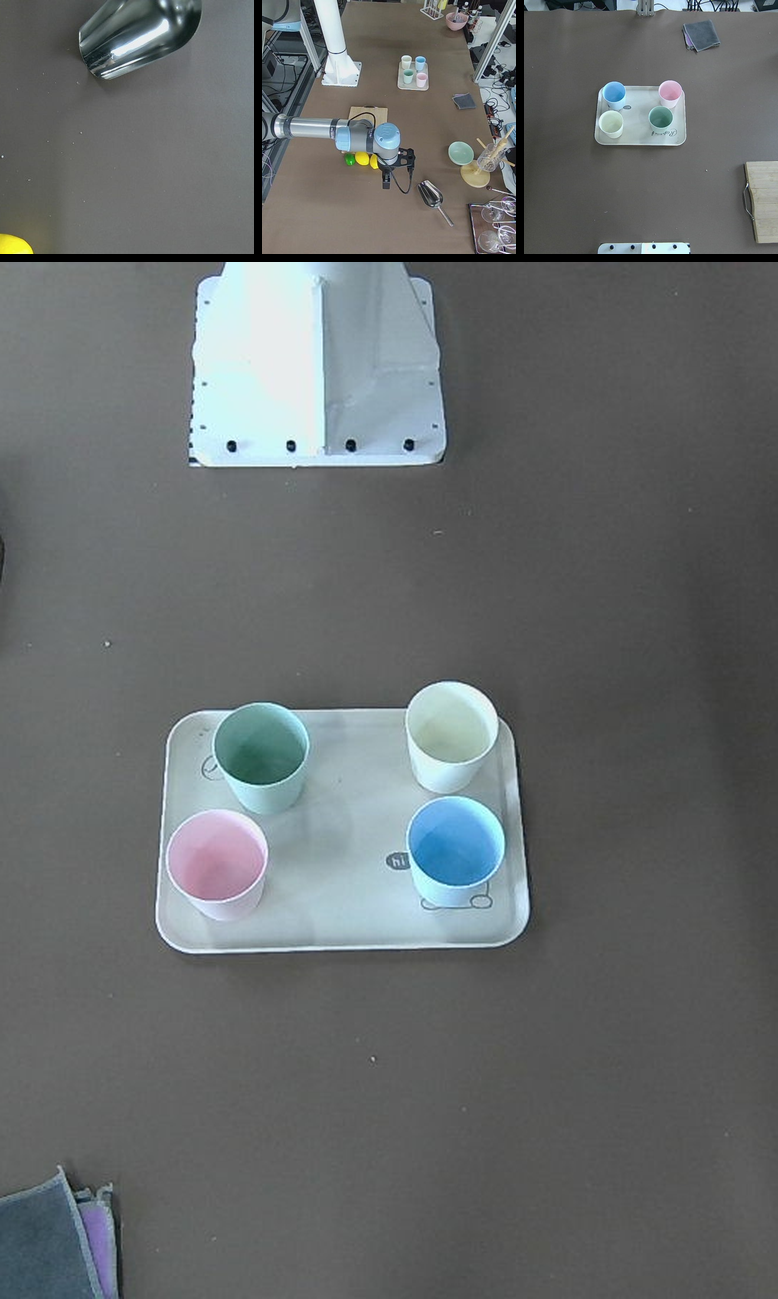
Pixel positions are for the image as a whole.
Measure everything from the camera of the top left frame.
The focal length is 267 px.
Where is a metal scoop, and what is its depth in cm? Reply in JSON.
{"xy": [138, 34], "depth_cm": 31.2}
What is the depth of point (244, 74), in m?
0.346
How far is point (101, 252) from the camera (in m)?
0.344
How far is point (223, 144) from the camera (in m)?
0.346
